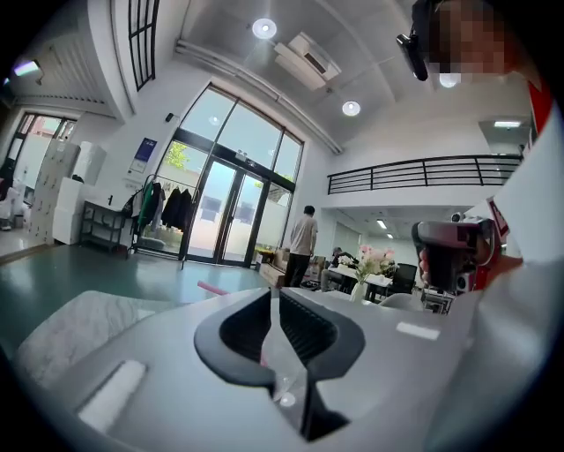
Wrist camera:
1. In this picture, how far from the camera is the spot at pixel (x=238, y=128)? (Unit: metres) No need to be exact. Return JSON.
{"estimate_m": 3.0}
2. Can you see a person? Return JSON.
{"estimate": true}
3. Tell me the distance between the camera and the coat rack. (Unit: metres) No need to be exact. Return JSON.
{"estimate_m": 1.9}
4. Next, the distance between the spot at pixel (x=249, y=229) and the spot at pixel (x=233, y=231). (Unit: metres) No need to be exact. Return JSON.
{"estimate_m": 0.5}
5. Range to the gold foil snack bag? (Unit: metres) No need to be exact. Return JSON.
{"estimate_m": null}
